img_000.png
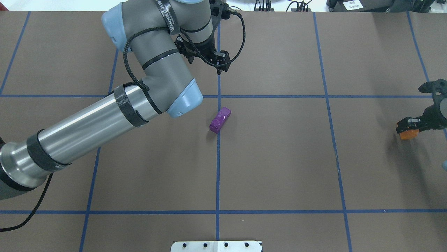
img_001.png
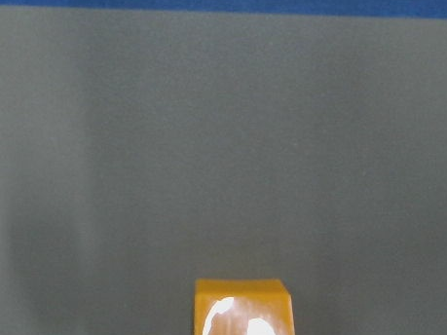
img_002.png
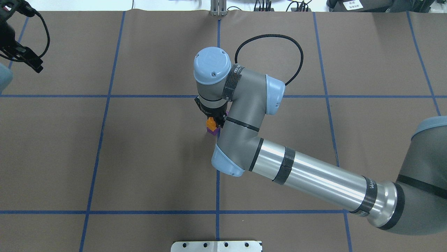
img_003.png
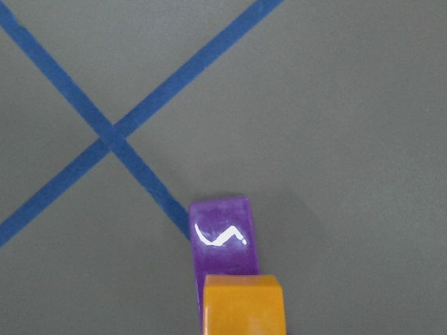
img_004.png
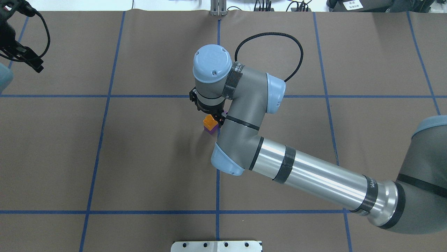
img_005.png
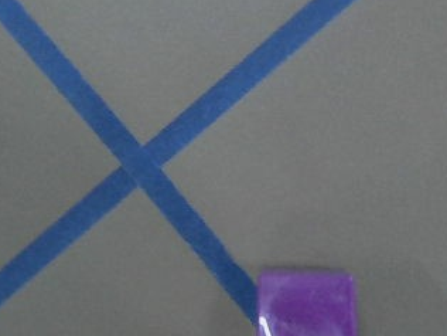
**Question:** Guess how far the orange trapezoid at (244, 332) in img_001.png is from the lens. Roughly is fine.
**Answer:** ~14 centimeters.

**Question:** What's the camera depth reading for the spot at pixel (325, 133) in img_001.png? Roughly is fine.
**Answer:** ~17 centimeters.

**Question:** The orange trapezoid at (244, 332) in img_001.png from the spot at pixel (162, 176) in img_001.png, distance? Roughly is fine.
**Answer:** ~6 centimeters.

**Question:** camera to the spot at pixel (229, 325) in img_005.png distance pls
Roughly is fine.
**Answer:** ~23 centimeters.

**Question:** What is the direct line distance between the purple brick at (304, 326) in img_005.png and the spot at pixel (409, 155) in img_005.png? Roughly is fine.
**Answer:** ~7 centimeters.

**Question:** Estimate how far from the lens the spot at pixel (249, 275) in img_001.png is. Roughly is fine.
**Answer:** ~17 centimeters.

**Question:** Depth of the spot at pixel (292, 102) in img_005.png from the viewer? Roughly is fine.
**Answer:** ~23 centimeters.

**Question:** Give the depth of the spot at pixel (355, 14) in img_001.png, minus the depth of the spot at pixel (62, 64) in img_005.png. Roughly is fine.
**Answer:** -7 centimeters.

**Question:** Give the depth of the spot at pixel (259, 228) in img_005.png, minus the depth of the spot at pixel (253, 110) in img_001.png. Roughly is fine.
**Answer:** 6 centimeters.

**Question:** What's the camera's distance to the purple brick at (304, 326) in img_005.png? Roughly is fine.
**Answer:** ~20 centimeters.

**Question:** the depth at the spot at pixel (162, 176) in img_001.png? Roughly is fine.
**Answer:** ~16 centimeters.

